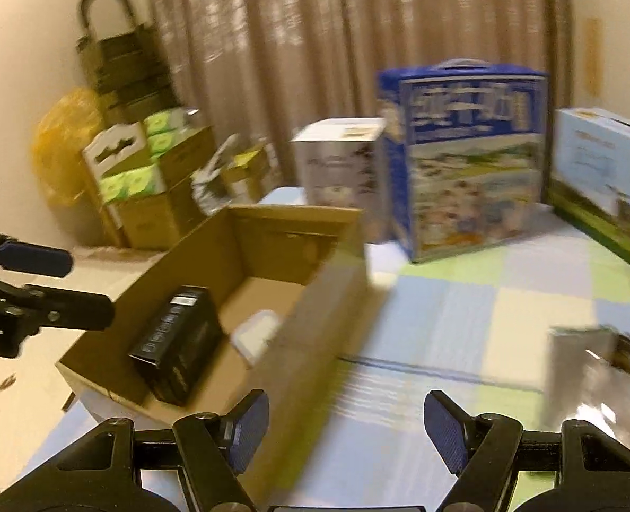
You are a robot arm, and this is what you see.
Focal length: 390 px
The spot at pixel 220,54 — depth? It's about 1725 millimetres away.
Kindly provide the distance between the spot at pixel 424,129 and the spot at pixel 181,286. I'd say 376 millimetres.
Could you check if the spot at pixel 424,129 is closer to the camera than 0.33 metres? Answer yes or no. No
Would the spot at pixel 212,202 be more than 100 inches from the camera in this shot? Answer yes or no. No
